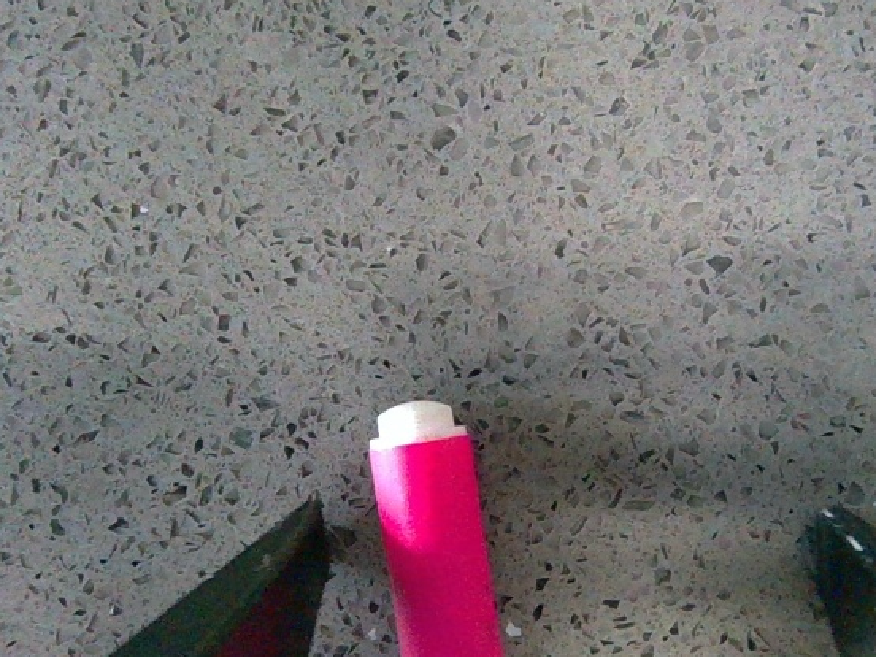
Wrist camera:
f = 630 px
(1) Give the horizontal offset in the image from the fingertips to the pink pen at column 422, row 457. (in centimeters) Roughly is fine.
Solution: Left 2 cm.
